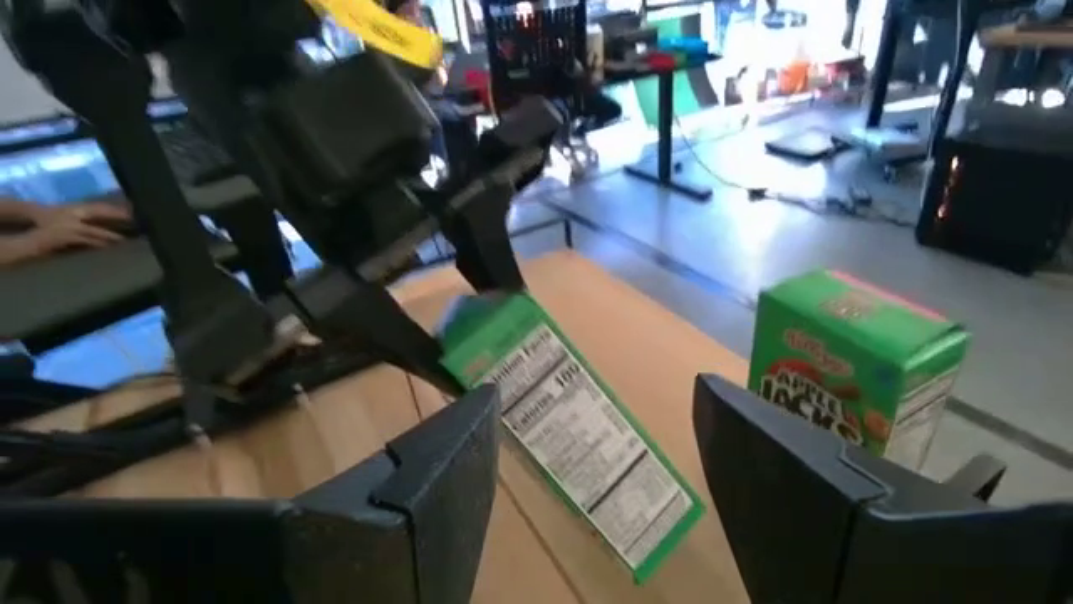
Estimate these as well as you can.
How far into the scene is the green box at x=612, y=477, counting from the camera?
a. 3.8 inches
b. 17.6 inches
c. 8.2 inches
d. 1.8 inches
c.
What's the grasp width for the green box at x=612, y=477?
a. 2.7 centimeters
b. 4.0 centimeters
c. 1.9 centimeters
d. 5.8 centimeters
b.
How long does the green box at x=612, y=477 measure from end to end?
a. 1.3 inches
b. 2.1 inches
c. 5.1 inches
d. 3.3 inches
c.
